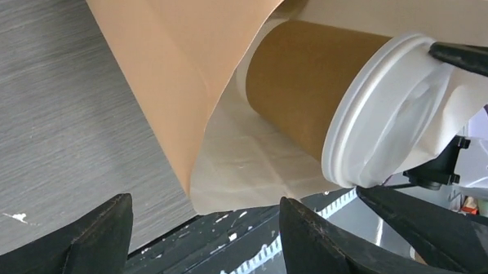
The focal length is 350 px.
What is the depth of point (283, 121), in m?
0.21
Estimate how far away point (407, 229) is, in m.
0.18
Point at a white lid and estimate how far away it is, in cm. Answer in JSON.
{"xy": [397, 90], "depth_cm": 16.8}
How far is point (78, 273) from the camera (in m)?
0.09
